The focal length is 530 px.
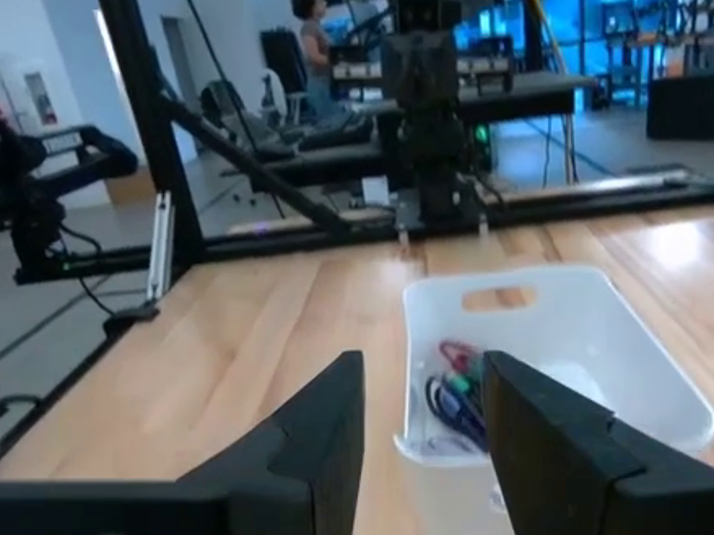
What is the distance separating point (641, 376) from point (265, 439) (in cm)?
28.9

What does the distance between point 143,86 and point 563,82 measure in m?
0.748

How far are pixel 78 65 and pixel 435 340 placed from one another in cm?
442.4

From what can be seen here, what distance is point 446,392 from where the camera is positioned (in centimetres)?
34.4

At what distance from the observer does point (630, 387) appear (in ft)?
1.020

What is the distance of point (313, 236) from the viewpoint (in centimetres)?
74.8

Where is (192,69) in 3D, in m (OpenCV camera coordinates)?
(-1.388, -1.682, 4.571)

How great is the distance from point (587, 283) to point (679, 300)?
161 mm

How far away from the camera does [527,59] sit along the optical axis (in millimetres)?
1360

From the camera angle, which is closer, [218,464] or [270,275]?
[218,464]

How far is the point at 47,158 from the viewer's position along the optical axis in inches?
30.56

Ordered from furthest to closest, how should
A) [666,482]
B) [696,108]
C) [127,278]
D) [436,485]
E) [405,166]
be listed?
[696,108] → [127,278] → [405,166] → [436,485] → [666,482]

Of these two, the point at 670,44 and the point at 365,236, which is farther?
the point at 670,44

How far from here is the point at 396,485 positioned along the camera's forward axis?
314 mm

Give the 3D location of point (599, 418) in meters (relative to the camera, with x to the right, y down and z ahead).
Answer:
(0.034, 0.021, 0.073)

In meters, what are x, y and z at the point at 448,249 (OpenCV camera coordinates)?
(0.116, -0.022, 0.665)

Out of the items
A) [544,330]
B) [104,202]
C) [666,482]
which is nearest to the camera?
[666,482]

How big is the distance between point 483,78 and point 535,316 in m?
0.277

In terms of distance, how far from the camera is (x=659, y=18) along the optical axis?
4434 mm

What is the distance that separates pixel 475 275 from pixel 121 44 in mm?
541

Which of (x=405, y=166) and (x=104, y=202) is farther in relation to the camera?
(x=104, y=202)

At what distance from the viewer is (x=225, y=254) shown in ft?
2.505

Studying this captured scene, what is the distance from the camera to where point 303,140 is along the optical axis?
3.920ft
